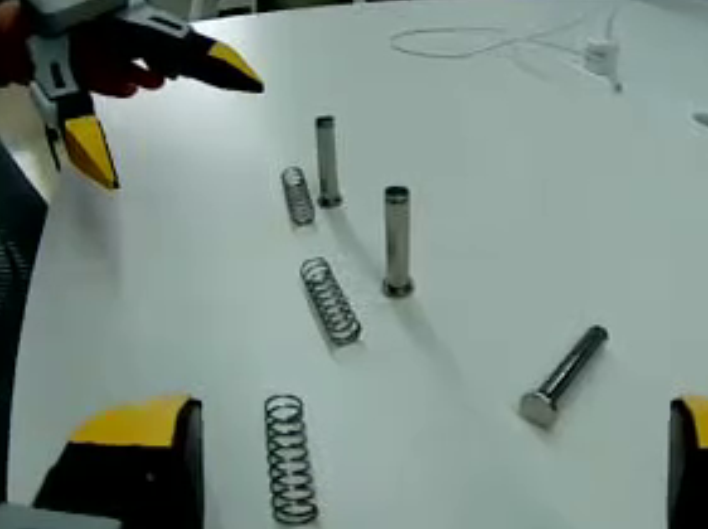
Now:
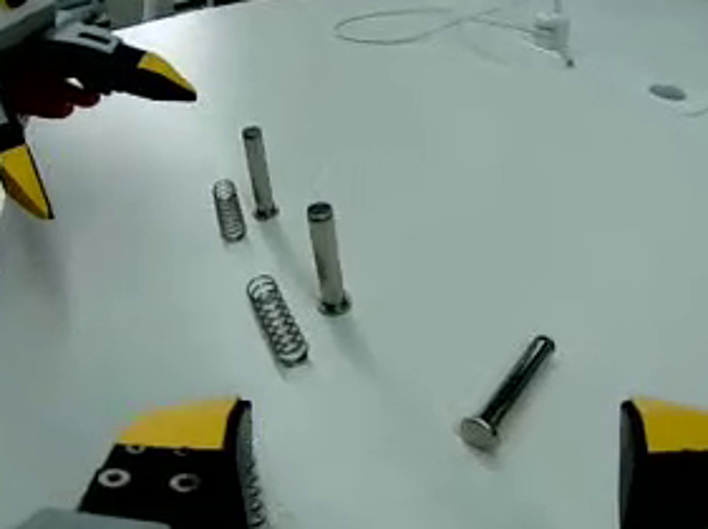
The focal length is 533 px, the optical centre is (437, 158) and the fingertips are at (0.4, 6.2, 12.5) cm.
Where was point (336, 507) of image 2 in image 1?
[384, 483]
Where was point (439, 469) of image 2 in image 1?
[494, 449]
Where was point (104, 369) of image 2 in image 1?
[151, 340]
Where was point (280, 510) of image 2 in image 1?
[329, 482]
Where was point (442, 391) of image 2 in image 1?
[502, 373]
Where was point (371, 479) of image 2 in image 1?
[426, 454]
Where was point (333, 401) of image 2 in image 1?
[388, 380]
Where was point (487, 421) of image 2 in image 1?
[547, 396]
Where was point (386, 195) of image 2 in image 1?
[445, 195]
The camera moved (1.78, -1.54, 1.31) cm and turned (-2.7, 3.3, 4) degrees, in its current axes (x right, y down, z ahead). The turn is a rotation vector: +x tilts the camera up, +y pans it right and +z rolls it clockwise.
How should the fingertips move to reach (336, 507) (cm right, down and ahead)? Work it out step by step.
In image 1: (384, 483)
Lens distortion: too large to triangulate
Depth: about 15.9 cm
Right of the camera: about -3.6 cm
Down from the camera: about 12.6 cm
Offset = (right, down, depth) - fingertips = (-3.6, 12.6, 15.9) - (0.4, 6.2, 12.5) = (-4.0, 6.4, 3.4) cm
Between the fingers? no
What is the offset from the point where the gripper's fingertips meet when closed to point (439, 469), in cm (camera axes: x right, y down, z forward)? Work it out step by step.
In image 1: (494, 449)
Lens distortion: too large to triangulate
Depth: about 17.5 cm
Right of the camera: about 0.1 cm
Down from the camera: about 11.7 cm
Offset = (right, down, depth) - fingertips = (0.1, 11.7, 17.5) - (0.4, 6.2, 12.5) = (-0.3, 5.5, 5.0) cm
Between the fingers? no
